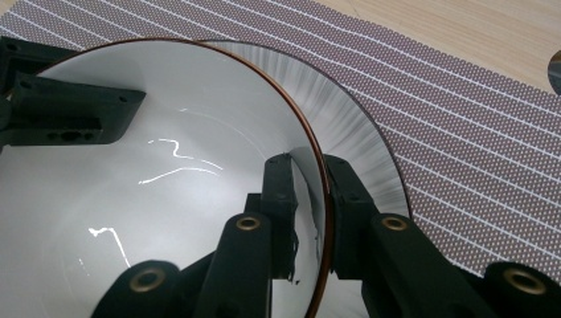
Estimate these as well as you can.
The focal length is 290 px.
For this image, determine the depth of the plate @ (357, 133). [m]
0.135 m

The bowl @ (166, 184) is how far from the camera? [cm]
13.9 cm

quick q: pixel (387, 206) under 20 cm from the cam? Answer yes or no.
yes

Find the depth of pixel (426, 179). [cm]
15.3 cm

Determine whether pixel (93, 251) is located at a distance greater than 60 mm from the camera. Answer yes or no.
yes

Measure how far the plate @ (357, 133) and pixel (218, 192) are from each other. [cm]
7.1 cm

